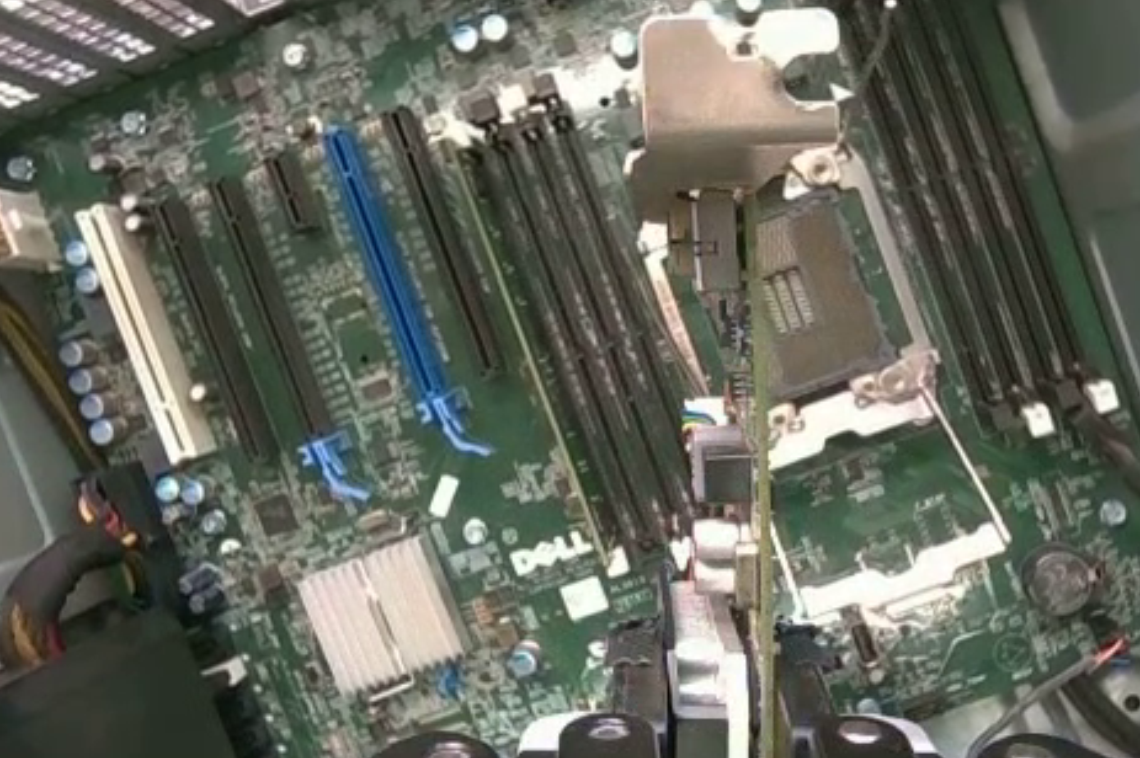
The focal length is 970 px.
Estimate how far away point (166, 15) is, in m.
0.283
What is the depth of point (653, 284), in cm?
30.8
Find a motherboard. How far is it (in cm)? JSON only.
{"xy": [397, 348], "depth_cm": 31.5}
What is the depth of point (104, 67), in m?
0.300
